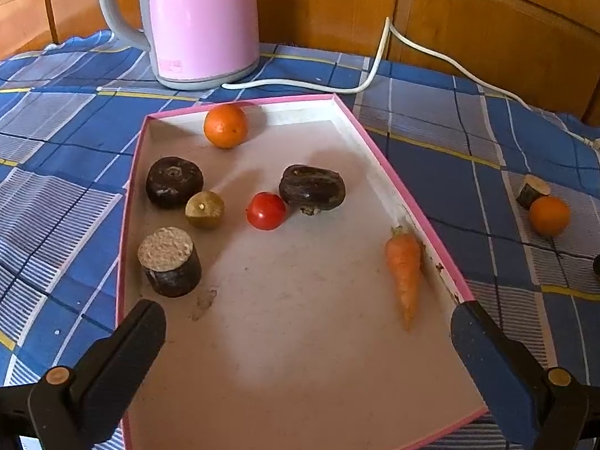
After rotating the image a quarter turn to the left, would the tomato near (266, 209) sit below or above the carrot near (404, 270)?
below
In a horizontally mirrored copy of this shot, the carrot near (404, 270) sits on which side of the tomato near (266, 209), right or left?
left
